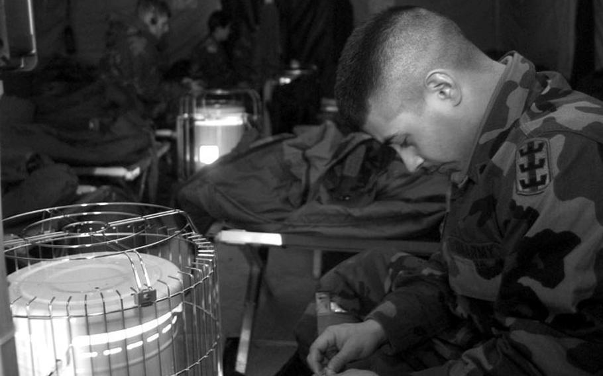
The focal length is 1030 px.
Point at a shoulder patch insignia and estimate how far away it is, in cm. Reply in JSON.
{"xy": [533, 166], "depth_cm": 144.6}
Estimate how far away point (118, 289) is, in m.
1.38
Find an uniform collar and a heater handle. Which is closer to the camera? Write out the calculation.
Uniform collar: pixel (501, 112), depth ≈ 156.9 cm
Heater handle: pixel (142, 289), depth ≈ 137.0 cm
Compare the depths: 137.0 < 156.9
Answer: heater handle
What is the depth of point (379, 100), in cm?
160.0
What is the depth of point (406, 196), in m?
2.35
